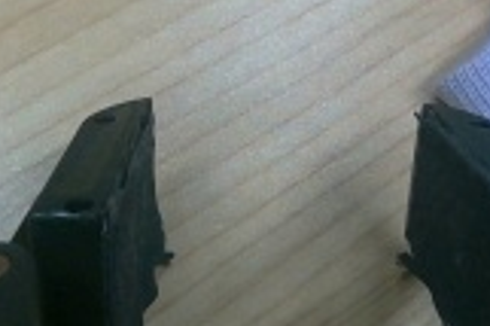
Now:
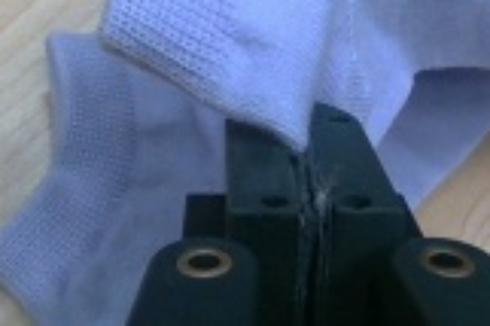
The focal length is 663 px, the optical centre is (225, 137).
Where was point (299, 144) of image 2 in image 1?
moved
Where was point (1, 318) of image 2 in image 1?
hidden
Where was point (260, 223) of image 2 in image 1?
on the gripper
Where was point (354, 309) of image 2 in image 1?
on the gripper
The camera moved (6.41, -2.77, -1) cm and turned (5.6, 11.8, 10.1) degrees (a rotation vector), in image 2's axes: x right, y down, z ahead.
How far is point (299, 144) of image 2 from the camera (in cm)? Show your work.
Same point in image 1: it moved, so can't triangulate
Estimated depth ≈ 9.9 cm
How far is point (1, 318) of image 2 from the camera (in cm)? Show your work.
Same point in image 1: hidden, so can't triangulate
Estimated depth ≈ 13.5 cm
